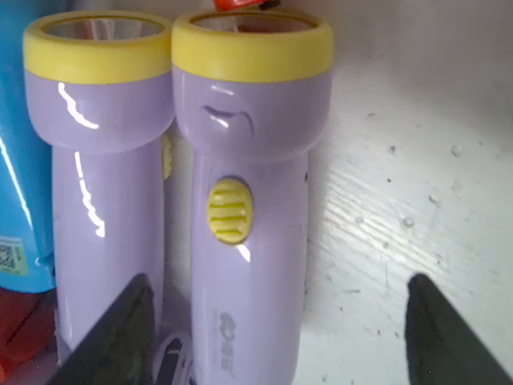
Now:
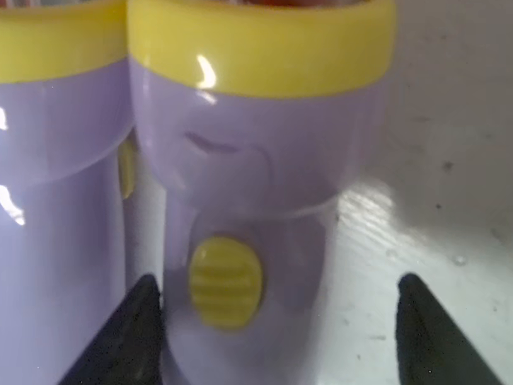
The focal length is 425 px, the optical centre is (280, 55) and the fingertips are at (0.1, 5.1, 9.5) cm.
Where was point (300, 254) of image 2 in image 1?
[277, 189]
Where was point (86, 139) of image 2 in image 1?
[144, 123]
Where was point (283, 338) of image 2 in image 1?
[268, 249]
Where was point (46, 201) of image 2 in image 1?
[118, 166]
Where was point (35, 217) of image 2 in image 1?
[110, 177]
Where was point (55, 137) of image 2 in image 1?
[125, 120]
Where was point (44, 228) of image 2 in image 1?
[115, 185]
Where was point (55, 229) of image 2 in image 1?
[122, 186]
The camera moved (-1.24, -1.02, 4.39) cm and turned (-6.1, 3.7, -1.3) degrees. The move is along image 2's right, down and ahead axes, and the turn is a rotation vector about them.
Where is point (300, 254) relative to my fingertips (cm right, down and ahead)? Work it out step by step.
Same point in image 1: (277, 189)
Lens distortion: small
With the camera's turn undone = (277, 189) rotated by (6.1, -3.7, 1.3) degrees = (247, 141)
Disparity in y = 141 - 254 = -113 px
Pixels from centre = 141 - 55 = 86 px
Depth = (focal length * move down - pixels from centre * move ahead) / disparity = (425 * (-1.02) - 86 * 4.39) / (-113) = (-433.5 - 377.54) / (-113) = -811.04 / (-113) = 7.2 cm
Right of the camera: about 0.3 cm
Down from the camera: about 3.2 cm
Offset = (right, down, depth) - fingertips = (0.3, 3.2, 7.2) - (0.1, 5.1, 9.5) = (0.2, -1.9, -2.3) cm
Between the fingers? no
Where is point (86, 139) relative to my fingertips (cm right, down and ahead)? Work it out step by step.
Same point in image 1: (144, 123)
Lens distortion: small
With the camera's turn undone = (144, 123) rotated by (6.1, -3.7, 1.3) degrees = (114, 75)
Disparity in y = 75 - 139 = -64 px
Pixels from centre = 75 - 55 = 20 px
Depth = (focal length * move down - pixels from centre * move ahead) / disparity = (425 * (-1.02) - 20 * 4.39) / (-64) = (-433.5 - 87.8) / (-64) = -521.3 / (-64) = 8.1 cm
Right of the camera = (x - centre x) * depth / focal length = (86 - 280) * 8.1 / 425 = -3.7 cm
Down from the camera = (y - centre y) * depth / focal length = (139 - 55) * 8.1 / 425 = 1.6 cm
Offset = (right, down, depth) - fingertips = (-3.7, 1.6, 8.1) - (0.1, 5.1, 9.5) = (-3.8, -3.5, -1.4) cm
Between the fingers? no
